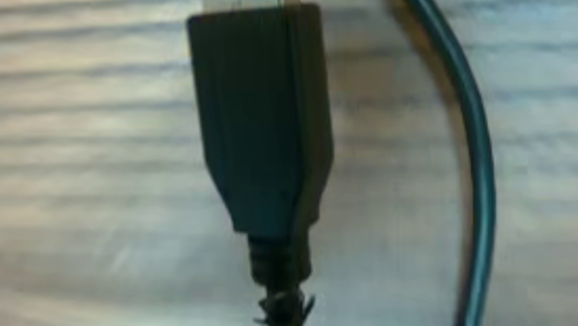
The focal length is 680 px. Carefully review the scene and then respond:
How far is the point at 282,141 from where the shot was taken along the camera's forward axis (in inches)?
3.89

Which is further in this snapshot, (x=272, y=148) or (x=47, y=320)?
(x=47, y=320)

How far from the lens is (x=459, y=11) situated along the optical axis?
0.476ft

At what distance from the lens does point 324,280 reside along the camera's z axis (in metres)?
0.158

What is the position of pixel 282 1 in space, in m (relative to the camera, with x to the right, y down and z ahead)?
(-0.001, -0.023, 0.096)

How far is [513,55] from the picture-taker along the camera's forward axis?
0.145 m

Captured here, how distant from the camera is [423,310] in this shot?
15.6cm

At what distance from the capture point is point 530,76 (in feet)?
0.476

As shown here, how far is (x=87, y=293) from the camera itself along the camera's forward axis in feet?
0.546

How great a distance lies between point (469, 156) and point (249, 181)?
6.5 cm

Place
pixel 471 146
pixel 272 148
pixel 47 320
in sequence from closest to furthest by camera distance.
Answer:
pixel 272 148 → pixel 471 146 → pixel 47 320

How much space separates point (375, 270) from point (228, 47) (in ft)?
0.251

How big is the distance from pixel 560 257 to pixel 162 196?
0.090m

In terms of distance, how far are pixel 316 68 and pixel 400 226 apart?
0.200ft

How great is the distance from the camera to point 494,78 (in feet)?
0.480

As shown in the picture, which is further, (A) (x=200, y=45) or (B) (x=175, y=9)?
(B) (x=175, y=9)

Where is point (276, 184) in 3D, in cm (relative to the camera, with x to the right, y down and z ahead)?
(-0.2, 0.3, 10.0)

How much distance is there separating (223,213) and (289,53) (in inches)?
2.76

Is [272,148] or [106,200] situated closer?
[272,148]

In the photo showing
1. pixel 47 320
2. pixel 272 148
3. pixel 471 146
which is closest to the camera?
pixel 272 148

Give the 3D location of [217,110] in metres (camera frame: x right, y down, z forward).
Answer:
(-0.011, -0.008, 0.101)

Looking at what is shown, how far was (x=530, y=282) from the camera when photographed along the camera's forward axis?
0.498 feet

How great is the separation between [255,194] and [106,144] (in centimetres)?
7.0
